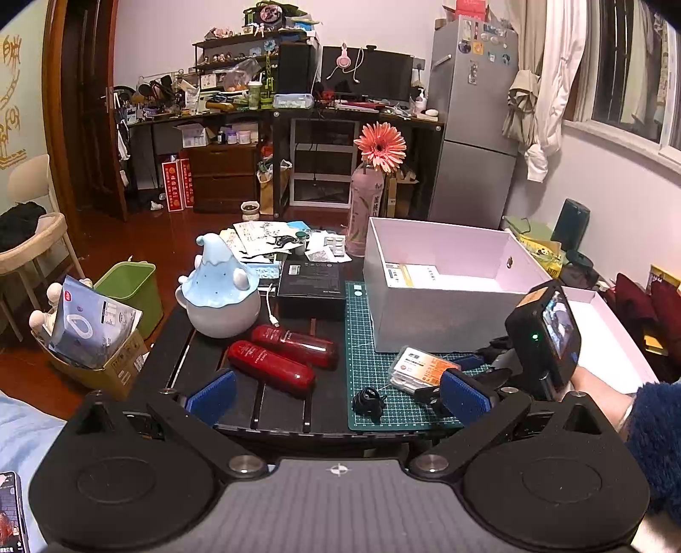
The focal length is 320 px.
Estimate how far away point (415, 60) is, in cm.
167.7
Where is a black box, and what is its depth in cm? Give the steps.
Location: (310, 290)
Edges: (279, 286), (345, 290)
Apparent size = √((345 - 279)² + (290 - 286)²) = 66 px
Real size ≈ 9.9 cm
Depth = focal length · real size / apparent size = 320 · 9.9 / 66 = 48.0 cm
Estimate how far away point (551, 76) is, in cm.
102.7
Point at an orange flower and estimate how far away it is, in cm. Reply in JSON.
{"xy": [381, 144], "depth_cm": 52.1}
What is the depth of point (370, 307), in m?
0.49
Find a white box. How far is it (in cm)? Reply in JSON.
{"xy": [483, 271], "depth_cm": 60.0}
